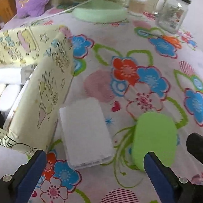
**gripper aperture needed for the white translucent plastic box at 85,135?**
57 mm

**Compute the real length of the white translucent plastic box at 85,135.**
85 mm

